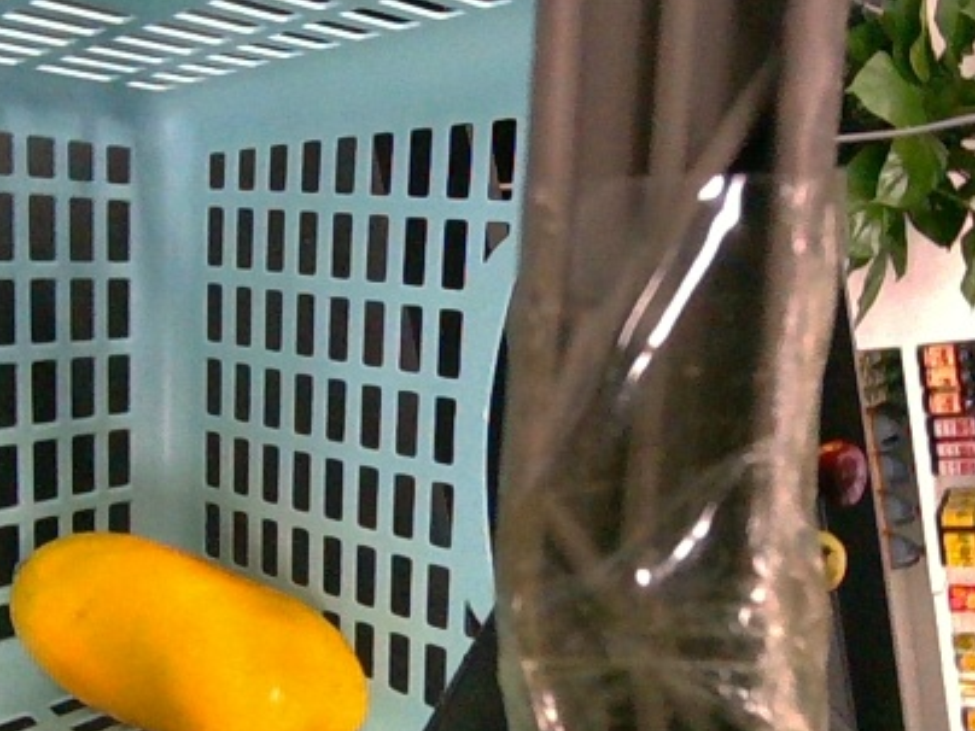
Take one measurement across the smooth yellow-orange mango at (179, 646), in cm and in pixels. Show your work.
Physical size ~ 12.4 cm
Edge pixels: (16, 579), (362, 722)
Apparent size = sqrt((362 - 16)**2 + (722 - 579)**2) = 374 px
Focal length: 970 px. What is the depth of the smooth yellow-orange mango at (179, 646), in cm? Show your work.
Distance from the camera = focal length * physical size / apparent size = 970 * 12.4 / 374 = 32.2 cm
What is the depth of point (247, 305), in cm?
34.1
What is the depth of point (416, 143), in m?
0.290
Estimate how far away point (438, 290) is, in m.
0.295
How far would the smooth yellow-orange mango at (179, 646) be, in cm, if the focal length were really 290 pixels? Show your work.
Distance from the camera = focal length * physical size / apparent size = 290 * 12.4 / 374 = 9.6 cm
